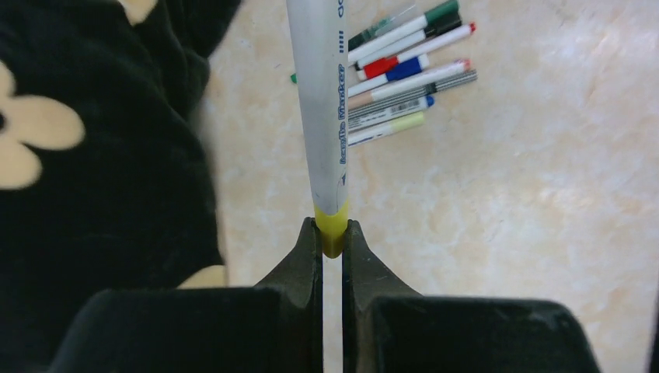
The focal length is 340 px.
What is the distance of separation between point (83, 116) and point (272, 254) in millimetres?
220

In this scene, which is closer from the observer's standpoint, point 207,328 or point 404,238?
point 207,328

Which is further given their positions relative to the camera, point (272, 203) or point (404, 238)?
point (272, 203)

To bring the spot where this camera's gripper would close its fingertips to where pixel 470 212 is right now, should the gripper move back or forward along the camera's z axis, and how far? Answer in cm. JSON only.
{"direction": "forward", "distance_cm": 16.0}

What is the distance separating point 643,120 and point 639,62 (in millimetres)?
46

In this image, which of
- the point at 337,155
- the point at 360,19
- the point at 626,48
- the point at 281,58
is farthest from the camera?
the point at 281,58

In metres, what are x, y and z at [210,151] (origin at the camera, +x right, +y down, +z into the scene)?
(-0.149, -0.042, 0.404)

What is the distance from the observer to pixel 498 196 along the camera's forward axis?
0.300 m

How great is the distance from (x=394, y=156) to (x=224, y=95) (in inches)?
8.44

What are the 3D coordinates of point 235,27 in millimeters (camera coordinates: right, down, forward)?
(-115, -184, 385)

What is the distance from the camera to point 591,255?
0.278 m

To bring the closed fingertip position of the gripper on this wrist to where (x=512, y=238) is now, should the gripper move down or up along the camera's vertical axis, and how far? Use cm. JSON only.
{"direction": "down", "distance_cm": 2.8}

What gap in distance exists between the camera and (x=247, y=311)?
0.034m

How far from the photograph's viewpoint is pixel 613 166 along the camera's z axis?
270mm

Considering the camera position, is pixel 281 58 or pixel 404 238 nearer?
pixel 404 238

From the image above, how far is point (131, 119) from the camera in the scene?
303mm

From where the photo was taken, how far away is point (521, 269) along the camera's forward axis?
0.973ft

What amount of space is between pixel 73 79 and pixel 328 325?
30.5 centimetres

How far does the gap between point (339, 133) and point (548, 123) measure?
0.880ft

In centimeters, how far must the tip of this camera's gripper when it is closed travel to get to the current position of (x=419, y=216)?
19.4

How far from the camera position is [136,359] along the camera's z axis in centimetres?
3.1

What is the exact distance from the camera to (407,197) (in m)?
0.328

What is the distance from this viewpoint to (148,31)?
0.306 m

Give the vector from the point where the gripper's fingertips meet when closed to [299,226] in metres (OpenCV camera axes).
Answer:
(-0.039, 0.025, 0.220)

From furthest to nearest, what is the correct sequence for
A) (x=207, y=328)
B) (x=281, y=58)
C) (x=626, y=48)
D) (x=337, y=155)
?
(x=281, y=58) → (x=626, y=48) → (x=337, y=155) → (x=207, y=328)

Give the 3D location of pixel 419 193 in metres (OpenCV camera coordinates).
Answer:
(0.081, 0.007, 0.324)

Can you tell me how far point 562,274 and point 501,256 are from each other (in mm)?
49
